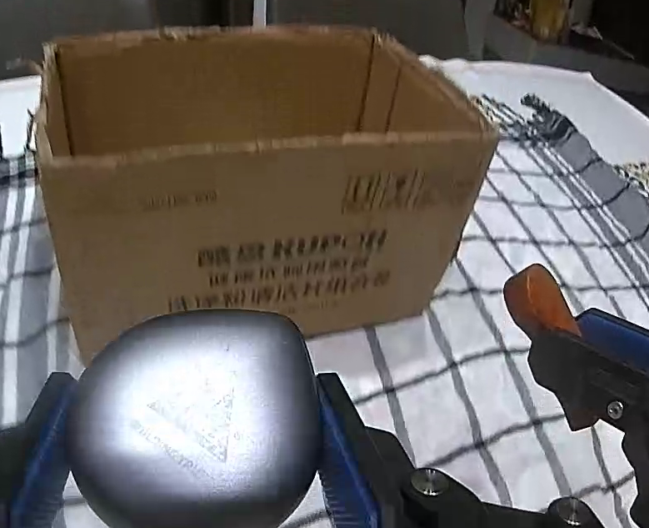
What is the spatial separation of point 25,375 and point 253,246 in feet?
0.531

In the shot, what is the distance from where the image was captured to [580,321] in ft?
0.534

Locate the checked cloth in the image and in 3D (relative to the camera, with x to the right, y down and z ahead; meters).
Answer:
(514, 420), at (0.131, 0.101, 0.316)

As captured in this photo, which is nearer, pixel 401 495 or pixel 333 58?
pixel 401 495

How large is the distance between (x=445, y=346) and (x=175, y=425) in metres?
0.280

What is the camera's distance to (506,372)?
0.343 m

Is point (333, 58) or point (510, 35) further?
point (510, 35)

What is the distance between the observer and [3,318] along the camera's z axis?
28.8cm

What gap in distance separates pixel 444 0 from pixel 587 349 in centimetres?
81.9

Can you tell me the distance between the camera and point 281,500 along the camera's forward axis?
0.095 metres

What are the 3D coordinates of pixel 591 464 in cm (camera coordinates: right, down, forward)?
(19.1, 13.2, 30.0)

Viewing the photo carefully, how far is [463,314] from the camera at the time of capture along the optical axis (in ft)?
1.228

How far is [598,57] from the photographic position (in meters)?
2.557

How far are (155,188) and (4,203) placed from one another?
0.253 meters

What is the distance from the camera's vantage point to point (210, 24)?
1.590m

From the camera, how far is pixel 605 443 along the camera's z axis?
314mm

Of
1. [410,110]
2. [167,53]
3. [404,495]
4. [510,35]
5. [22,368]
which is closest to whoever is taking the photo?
[404,495]

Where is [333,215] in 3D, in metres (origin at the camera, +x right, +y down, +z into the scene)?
(0.005, -0.024, 0.255)
